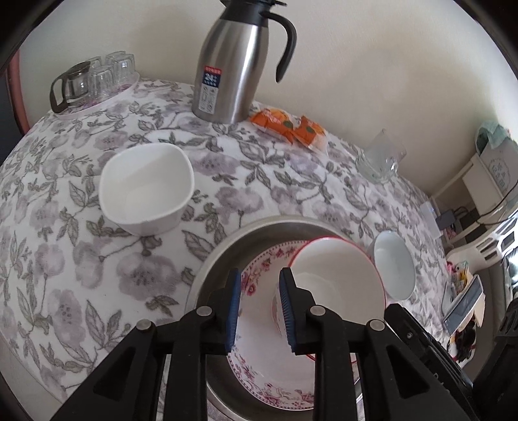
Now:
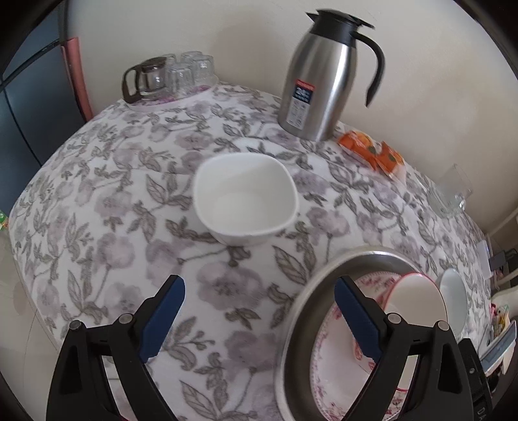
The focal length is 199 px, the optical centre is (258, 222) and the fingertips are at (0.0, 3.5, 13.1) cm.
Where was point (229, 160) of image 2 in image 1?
[131, 154]
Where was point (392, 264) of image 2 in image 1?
[307, 232]
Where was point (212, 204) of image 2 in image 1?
[123, 200]
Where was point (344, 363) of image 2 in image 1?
[269, 339]
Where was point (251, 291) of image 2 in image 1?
[166, 278]
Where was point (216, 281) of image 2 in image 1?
[133, 272]
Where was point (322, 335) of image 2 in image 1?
[237, 314]
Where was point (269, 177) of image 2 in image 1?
[169, 164]
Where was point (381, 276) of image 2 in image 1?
[292, 245]
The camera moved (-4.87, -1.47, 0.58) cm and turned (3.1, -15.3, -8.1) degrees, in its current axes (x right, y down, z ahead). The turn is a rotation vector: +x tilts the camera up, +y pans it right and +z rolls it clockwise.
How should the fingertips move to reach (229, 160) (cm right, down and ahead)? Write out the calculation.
Same point in image 1: (131, 154)
Lens distortion: too large to triangulate
Depth by eye ≈ 23.1 cm
Right of the camera ≈ -3.5 cm
Down from the camera ≈ -7.5 cm
Offset = (right, down, depth) − fingertips = (-3.5, -7.5, 23.1) − (0.0, 3.5, 13.1) = (-3.5, -11.0, 10.0) cm
Would closing now pinch that exact spot? no
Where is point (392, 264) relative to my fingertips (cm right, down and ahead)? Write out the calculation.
Same point in image 1: (307, 232)
Lens distortion: too large to triangulate
Depth by eye ≈ 19.0 cm
Right of the camera ≈ 15.7 cm
Down from the camera ≈ 4.9 cm
Offset = (right, down, depth) − fingertips = (15.7, 4.9, 19.0) − (0.0, 3.5, 13.1) = (15.7, 1.4, 5.9) cm
Would closing now pinch that exact spot? no
